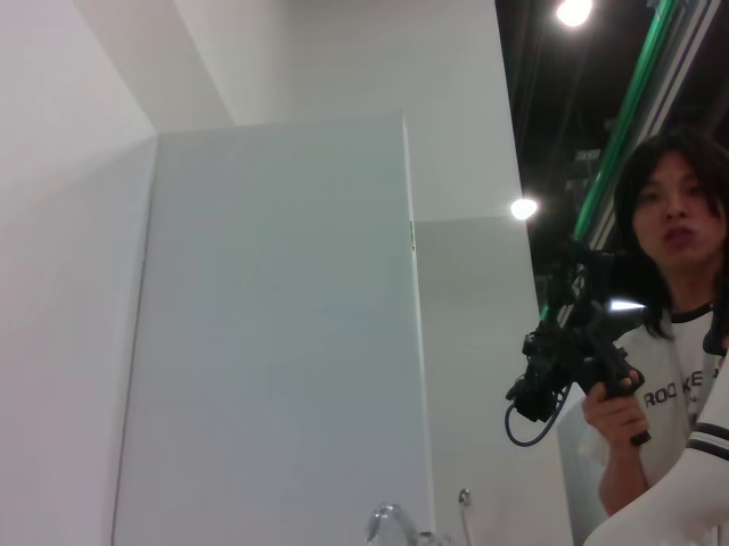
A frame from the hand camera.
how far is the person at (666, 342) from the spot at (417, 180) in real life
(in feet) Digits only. 4.3
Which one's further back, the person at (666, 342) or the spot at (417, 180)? spot at (417, 180)
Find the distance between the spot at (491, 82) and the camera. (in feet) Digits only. 8.0
